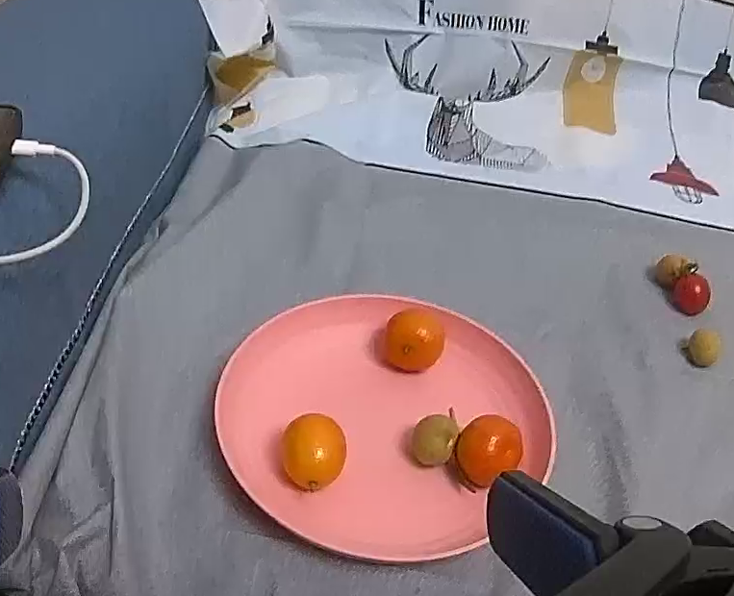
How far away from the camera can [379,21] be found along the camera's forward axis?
2.375 ft

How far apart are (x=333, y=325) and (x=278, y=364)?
0.05 metres

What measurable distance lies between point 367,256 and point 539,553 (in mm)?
436

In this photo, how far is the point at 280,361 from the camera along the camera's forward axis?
0.44 m

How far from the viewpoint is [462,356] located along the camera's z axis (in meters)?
0.46

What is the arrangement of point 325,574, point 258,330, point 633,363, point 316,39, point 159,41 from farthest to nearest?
point 316,39, point 159,41, point 633,363, point 258,330, point 325,574

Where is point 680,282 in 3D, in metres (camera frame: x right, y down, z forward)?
(0.251, -0.013, 0.532)

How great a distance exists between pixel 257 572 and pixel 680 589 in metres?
0.29

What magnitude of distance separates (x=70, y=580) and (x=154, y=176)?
32.4 centimetres

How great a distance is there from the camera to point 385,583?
34.1 centimetres

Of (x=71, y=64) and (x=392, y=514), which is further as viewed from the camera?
(x=71, y=64)

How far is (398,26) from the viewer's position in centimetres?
72.6

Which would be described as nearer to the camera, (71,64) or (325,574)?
(325,574)

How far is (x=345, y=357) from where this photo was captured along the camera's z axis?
0.46 m

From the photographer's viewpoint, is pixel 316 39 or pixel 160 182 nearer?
pixel 160 182

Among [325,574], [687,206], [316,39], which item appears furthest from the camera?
[316,39]

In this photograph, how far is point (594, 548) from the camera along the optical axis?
0.332 feet

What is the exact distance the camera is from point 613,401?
454 millimetres

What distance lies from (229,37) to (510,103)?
295 millimetres

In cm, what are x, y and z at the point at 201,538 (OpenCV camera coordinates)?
(-8.2, 12.4, 34.4)

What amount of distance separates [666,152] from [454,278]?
0.34m

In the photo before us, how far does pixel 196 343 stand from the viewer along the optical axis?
44.3 centimetres

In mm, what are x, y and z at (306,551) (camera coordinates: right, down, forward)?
(-28, 128, 347)
